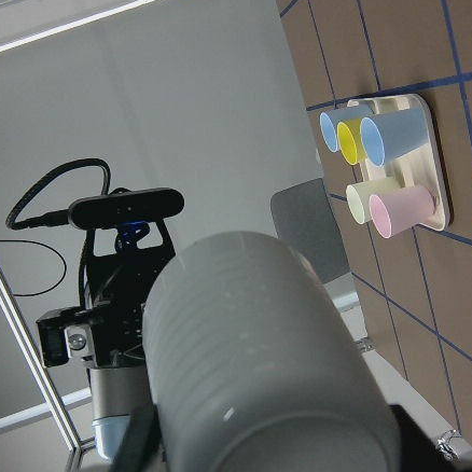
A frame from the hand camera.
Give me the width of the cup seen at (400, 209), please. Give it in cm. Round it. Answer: About 6 cm
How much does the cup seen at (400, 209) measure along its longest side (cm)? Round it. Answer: About 10 cm
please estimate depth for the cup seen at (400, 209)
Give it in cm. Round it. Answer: About 79 cm
